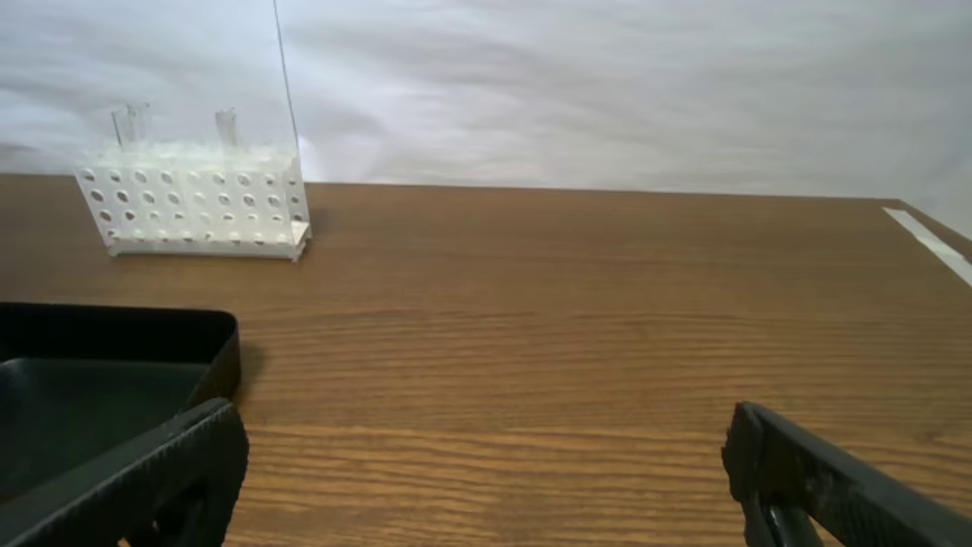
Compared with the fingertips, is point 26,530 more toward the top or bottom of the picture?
Point 26,530 is closer to the bottom edge than the fingertips.

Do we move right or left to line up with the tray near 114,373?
The tray near 114,373? left.

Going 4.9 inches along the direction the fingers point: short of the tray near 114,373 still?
Yep

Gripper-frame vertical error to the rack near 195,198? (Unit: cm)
It's 7.3 centimeters down in the gripper's frame.

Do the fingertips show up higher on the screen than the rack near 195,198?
Nope.

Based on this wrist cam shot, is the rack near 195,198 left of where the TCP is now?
Yep

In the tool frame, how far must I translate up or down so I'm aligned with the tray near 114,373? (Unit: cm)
You'd move 14.1 centimeters down.

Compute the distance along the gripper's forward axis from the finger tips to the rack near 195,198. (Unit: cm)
Approx. 34.6 centimeters.

